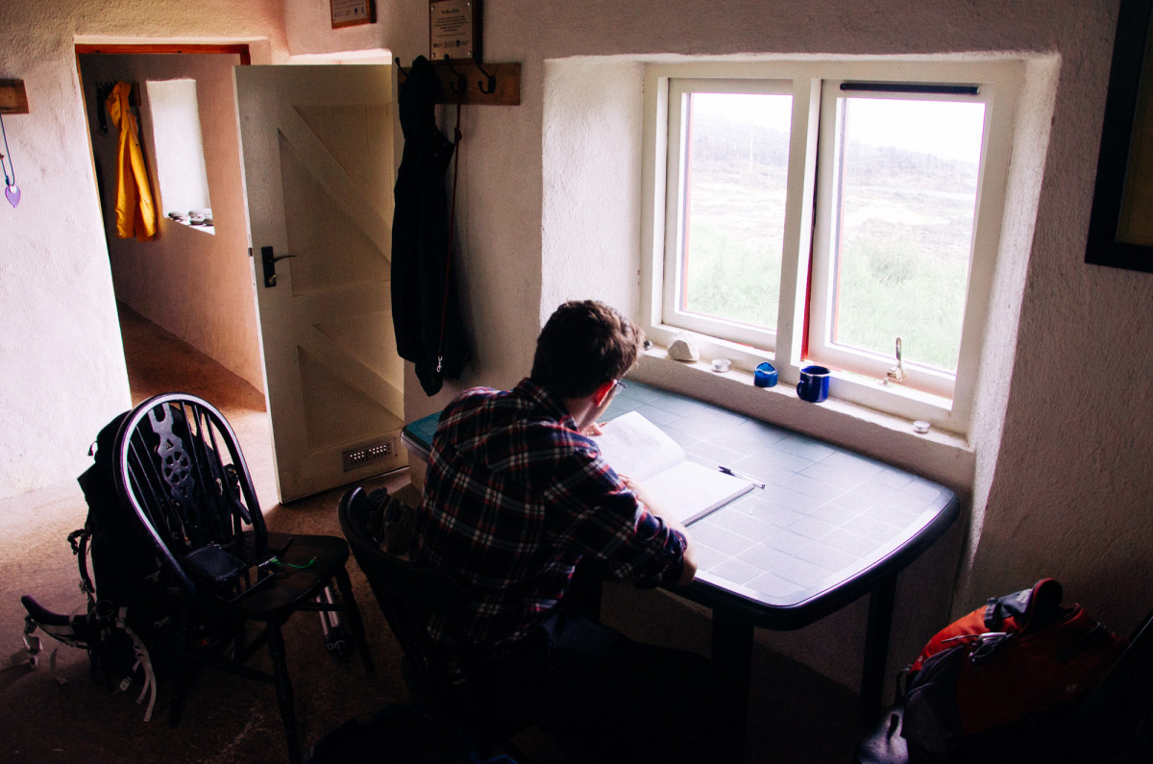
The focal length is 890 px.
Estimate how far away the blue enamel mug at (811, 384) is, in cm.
244.1
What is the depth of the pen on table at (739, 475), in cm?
219.1
